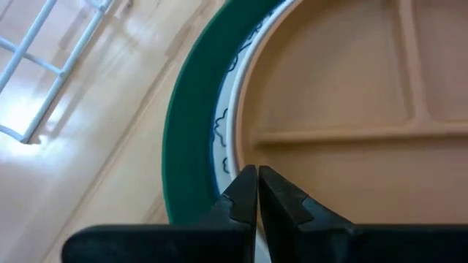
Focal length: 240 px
[request] Must the end effector translate rightward to align with the white rack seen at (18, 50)?
1: No 2: Yes
[reply] 1
[request] How does the arm need to move the fingertips, in the gripper frame, to reach the small brown divided plate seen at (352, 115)?
1: 5.4 centimetres left / 2.0 centimetres down / 2.9 centimetres forward 2: 5.4 centimetres right / 2.0 centimetres up / 2.9 centimetres forward 3: 5.4 centimetres left / 2.0 centimetres up / 2.9 centimetres forward 4: 5.4 centimetres right / 2.0 centimetres down / 2.9 centimetres forward
[reply] 2
[request] For pointing straight at the white rack, is the needed shift up or down in the camera frame?
1: up 2: down
[reply] 1
